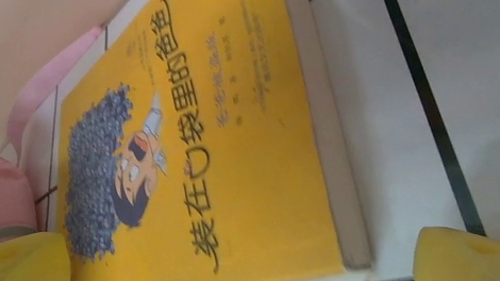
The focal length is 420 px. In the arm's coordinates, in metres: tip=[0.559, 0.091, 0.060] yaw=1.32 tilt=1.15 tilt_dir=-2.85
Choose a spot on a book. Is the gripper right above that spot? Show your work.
Book: at (212, 147)
Where the gripper would land: (326, 256)
Gap right in the image ≈ -0.046 m
Gap up in the image ≈ 0.041 m
Image right, in the arm's axes = (cos(yaw), sin(yaw)) = (cos(1.32), sin(1.32)) = (0.248, 0.969)
Image up, in the arm's axes = (-sin(yaw), cos(yaw)) = (-0.969, 0.248)
Move = gap right × image right + gap up × image up = -0.046 × (0.248, 0.969) + 0.041 × (-0.969, 0.248) = (-0.051, -0.034) m
New position = tip + move = (0.559, 0.091) + (-0.051, -0.034) = (0.508, 0.057) m
Distance to move = √((-0.051)² + (-0.034)²) = 0.061 m
Lined up (within 0.02 m)? 0.061 ≥ 0.02, so no
